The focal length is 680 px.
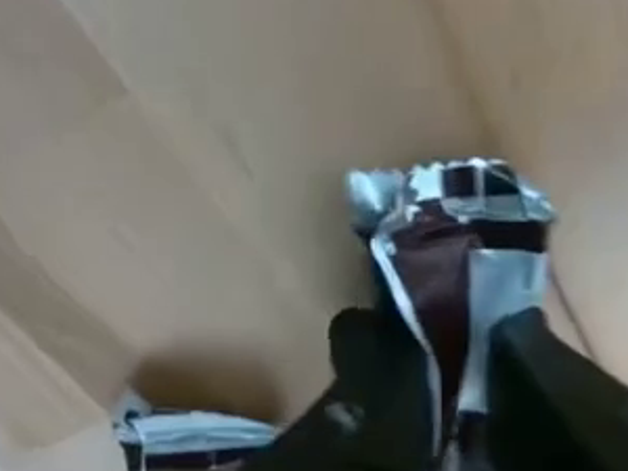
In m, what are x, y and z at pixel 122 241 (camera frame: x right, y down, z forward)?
(-0.029, 0.001, 0.111)

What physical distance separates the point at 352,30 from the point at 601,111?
3.6 centimetres

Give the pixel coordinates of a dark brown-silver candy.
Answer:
[451,252]

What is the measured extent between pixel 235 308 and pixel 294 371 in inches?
0.63

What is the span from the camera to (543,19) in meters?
0.085

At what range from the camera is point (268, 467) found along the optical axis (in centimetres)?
5.9

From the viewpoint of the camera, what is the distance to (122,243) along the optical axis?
0.366 feet

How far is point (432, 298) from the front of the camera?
91 mm

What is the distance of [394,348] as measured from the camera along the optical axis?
8.6 cm

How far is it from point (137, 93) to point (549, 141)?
0.058 meters

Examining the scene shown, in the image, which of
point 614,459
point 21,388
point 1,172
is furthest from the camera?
point 21,388

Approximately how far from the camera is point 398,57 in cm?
9.0

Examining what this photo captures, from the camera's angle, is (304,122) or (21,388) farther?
(21,388)

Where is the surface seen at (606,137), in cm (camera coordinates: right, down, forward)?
(4.1, -1.4, 9.1)

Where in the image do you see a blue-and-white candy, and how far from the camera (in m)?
(185, 436), 0.123 m

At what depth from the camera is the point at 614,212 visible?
0.318 ft

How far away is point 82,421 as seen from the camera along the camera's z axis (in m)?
0.133

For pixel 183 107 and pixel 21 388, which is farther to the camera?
pixel 21 388
